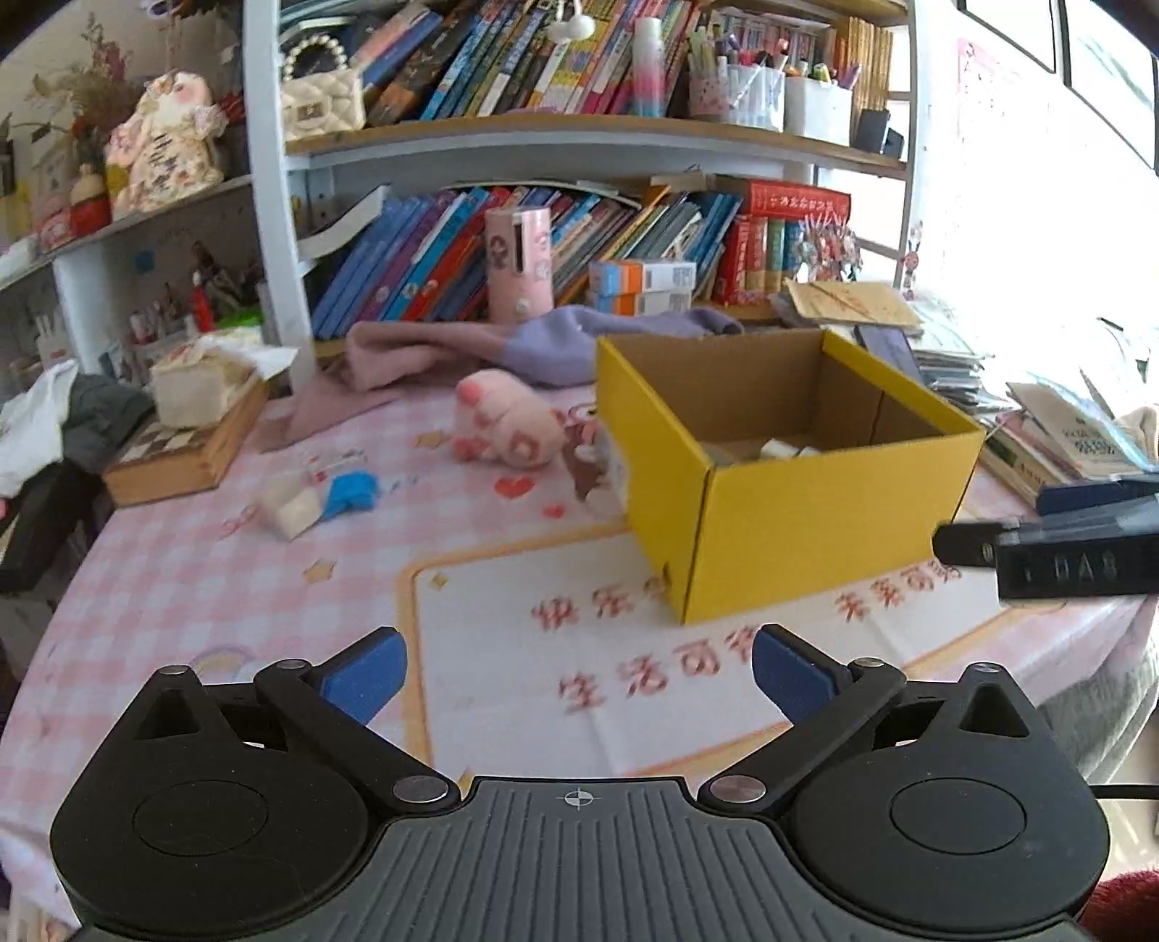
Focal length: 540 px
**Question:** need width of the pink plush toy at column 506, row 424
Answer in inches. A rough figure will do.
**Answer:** 4 in

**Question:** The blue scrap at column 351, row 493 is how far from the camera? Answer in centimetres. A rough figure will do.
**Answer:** 42 cm

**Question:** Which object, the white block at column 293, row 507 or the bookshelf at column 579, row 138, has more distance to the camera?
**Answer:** the bookshelf

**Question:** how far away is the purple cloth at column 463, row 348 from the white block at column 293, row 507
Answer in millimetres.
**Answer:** 284 mm

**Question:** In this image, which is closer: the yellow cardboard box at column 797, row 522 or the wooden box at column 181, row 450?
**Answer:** the yellow cardboard box

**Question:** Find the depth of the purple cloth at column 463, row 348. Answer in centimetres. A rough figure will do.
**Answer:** 59 cm

